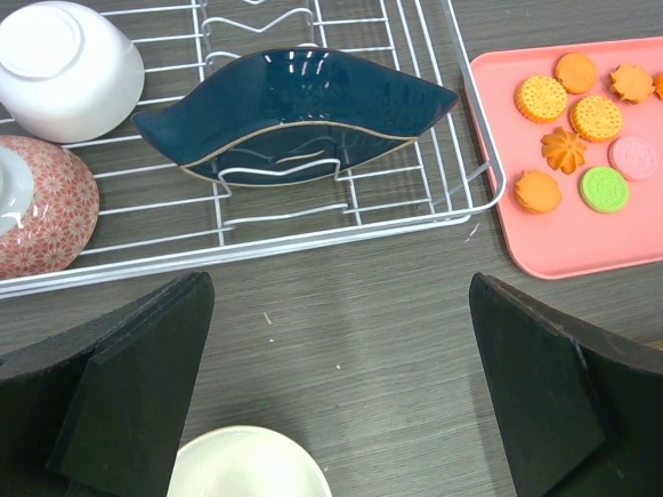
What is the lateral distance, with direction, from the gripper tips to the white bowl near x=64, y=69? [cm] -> Maybe 19.4 cm left.
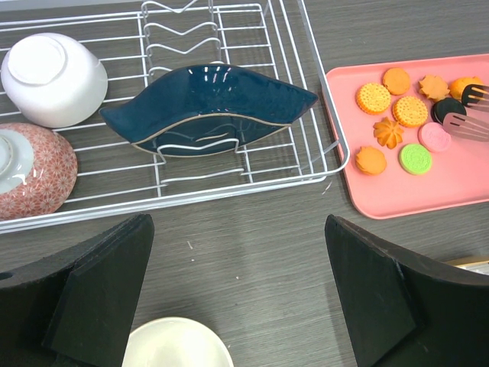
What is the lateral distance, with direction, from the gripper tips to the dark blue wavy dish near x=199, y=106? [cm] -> Maybe 3.4 cm left.
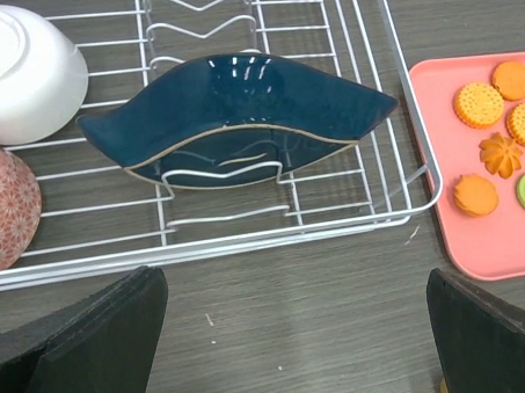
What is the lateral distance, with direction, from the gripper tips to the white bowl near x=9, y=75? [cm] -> Maybe 20.4 cm left.
